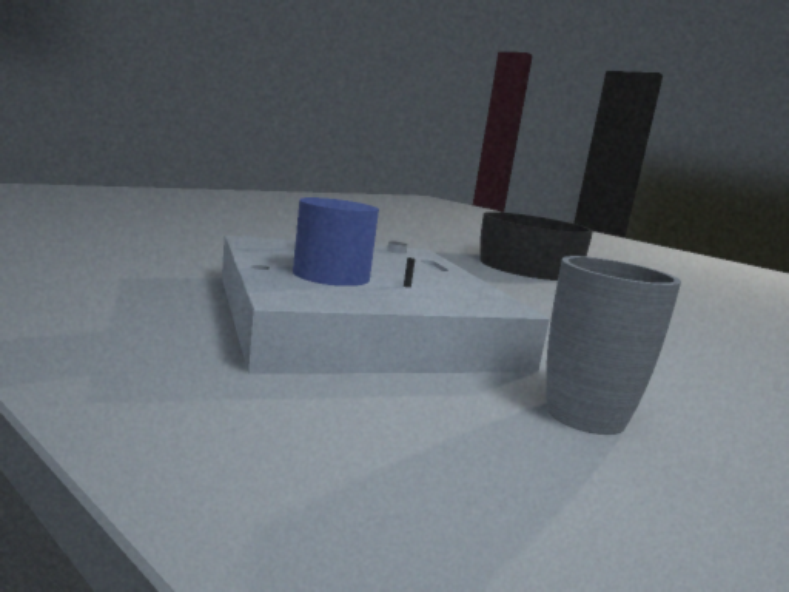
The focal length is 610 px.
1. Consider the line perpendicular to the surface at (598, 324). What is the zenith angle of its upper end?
88°.
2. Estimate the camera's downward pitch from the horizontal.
15°.
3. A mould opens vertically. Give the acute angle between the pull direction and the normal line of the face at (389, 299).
0°.
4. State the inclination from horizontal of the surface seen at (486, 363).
90°.
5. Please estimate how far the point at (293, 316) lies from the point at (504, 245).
372 mm.
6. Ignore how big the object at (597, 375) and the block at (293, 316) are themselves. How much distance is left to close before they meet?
30 mm.
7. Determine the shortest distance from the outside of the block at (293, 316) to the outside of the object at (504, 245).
142 mm.
